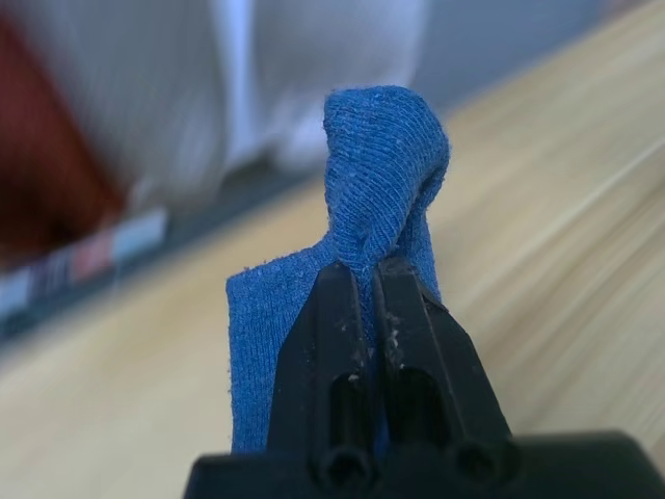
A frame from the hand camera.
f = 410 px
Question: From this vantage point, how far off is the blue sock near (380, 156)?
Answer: ~9.5 centimetres

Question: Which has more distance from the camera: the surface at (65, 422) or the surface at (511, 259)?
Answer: the surface at (511, 259)

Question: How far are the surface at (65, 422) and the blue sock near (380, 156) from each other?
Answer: ~15.6 centimetres

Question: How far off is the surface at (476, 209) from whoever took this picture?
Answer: ~20.5 centimetres

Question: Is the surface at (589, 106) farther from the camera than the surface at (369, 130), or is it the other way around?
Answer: the surface at (589, 106)

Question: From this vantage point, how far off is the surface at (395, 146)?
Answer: ~9.4 centimetres

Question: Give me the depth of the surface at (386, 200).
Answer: ~9.5 centimetres

